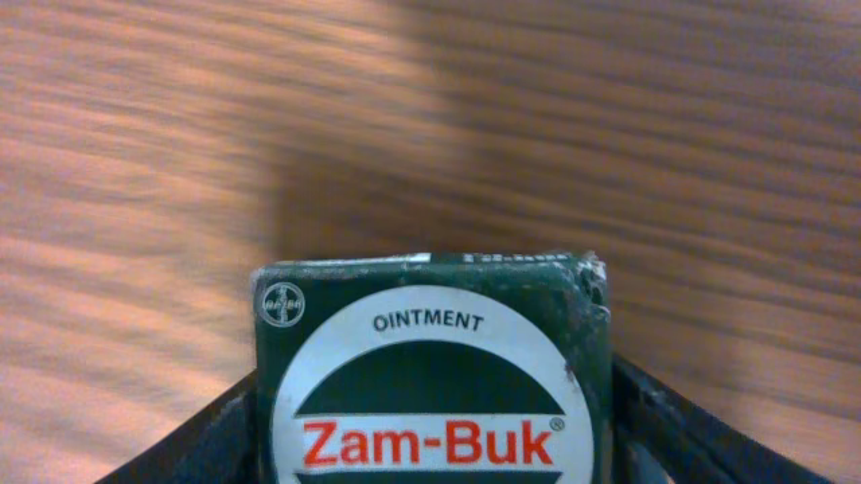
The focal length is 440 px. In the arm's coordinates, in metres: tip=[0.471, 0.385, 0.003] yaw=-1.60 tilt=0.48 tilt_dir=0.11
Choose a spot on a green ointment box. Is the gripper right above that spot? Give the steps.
Green ointment box: pixel (432, 335)
Spot straight below the gripper: (425, 400)
Gap right in the image ≈ 0.002 m
Gap up in the image ≈ 0.018 m
Image right, in the arm's axes = (cos(yaw), sin(yaw)) = (cos(-1.60), sin(-1.60)) = (-0.029, -1.000)
Image up, in the arm's axes = (-sin(yaw), cos(yaw)) = (1.000, -0.029)
Move = gap right × image right + gap up × image up = 0.002 × (-0.029, -1.000) + 0.018 × (1.000, -0.029) = (0.018, -0.003) m
Target = tip + move = (0.471, 0.385) + (0.018, -0.003) = (0.489, 0.382) m
Distance to move = √(0.018² + (-0.003)²) = 0.018 m
Lined up (within 0.02 m)? 0.018 < 0.02, so yes
